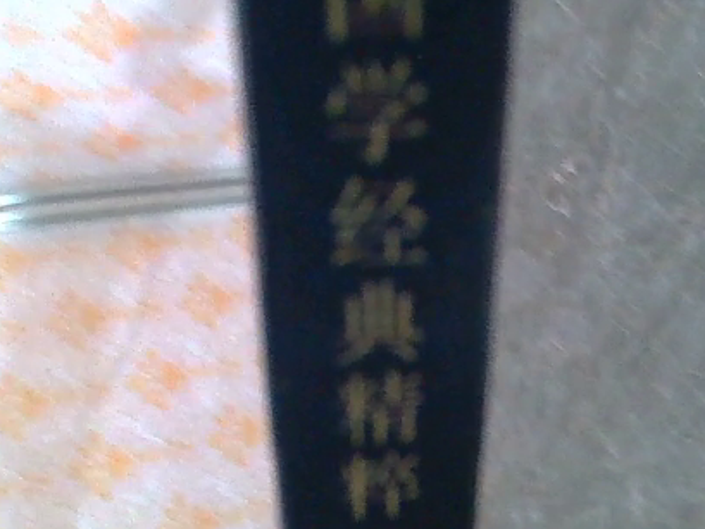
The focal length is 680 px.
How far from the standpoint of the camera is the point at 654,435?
34.4 cm

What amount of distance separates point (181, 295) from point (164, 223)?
0.08 metres

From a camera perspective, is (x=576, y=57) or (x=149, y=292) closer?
(x=576, y=57)

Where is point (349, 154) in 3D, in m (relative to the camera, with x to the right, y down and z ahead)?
(0.000, -0.006, 0.039)

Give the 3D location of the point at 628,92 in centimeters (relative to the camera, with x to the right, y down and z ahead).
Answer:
(13.8, -8.6, 33.3)

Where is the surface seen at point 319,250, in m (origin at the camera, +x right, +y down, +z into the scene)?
(-0.002, -0.001, 0.041)

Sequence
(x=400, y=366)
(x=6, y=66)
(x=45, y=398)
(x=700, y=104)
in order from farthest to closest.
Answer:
1. (x=45, y=398)
2. (x=6, y=66)
3. (x=700, y=104)
4. (x=400, y=366)

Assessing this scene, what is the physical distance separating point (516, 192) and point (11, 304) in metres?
0.48

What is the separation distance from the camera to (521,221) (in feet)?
1.41

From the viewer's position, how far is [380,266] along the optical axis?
0.134 feet

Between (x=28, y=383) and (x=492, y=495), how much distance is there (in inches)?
16.64

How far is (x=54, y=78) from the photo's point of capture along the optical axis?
547mm

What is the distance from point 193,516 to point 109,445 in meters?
0.10

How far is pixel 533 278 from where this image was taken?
0.43 meters

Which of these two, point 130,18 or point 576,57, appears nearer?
point 576,57

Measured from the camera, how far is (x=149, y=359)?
0.66 meters

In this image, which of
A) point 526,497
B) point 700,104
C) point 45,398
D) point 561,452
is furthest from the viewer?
point 45,398

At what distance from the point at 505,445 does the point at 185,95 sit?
401 mm

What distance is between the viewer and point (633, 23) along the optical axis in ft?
1.06

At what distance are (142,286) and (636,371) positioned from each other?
494 millimetres

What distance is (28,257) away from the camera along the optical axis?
26.16 inches

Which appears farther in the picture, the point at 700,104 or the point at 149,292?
the point at 149,292

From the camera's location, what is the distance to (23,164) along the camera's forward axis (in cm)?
63.7
